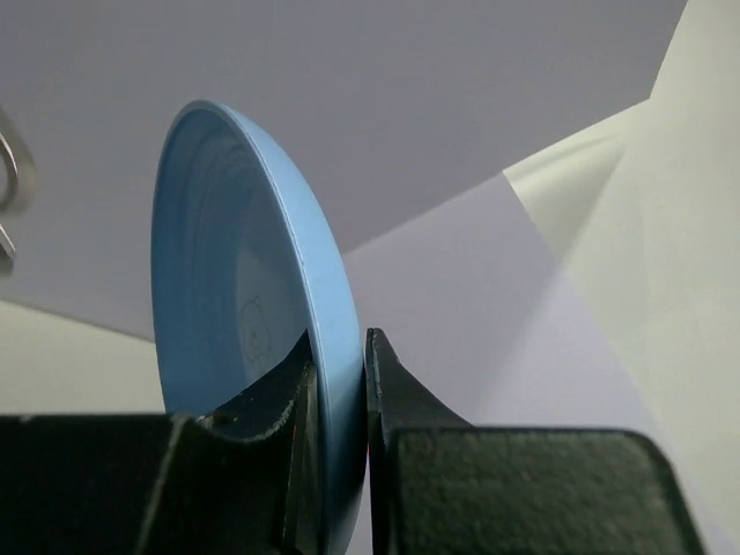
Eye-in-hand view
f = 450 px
[INFO] the point at (58, 402) range from camera: 74 cm.
[INFO] estimated depth of the point at (564, 279): 88 cm.
[INFO] Euclidean the point at (651, 89)–the point at (525, 52): 40 cm.
[INFO] depth at the point at (531, 290): 89 cm.
[INFO] the point at (58, 402)–the point at (531, 290) distance: 87 cm.
[INFO] camera depth of the point at (538, 324): 87 cm.
[INFO] sensor-to-point at (602, 185) distance: 98 cm.
